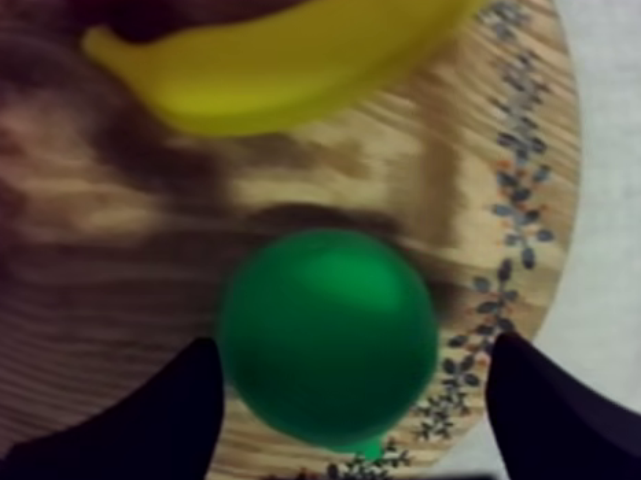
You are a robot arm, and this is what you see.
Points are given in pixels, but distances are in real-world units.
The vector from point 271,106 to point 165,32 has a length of 0.058 meters.
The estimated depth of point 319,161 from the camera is 0.184 meters.
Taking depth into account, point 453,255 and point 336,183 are 0.051 meters apart.
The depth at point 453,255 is 0.192 meters.
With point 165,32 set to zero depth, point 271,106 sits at -0.024 meters.
